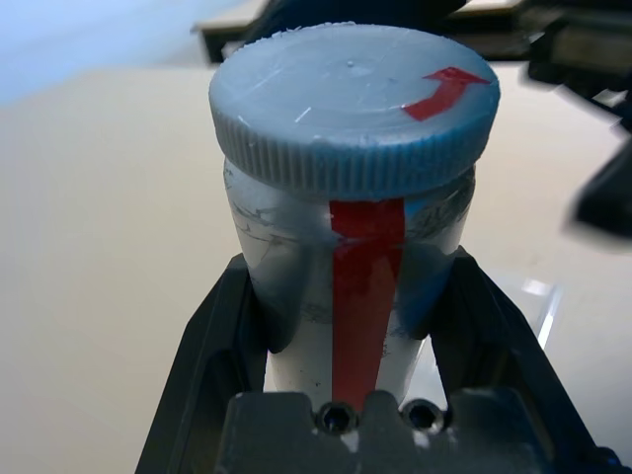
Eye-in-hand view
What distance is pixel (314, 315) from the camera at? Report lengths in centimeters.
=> 8.2 cm
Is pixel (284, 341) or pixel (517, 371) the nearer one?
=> pixel (517, 371)
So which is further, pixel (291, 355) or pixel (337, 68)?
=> pixel (291, 355)
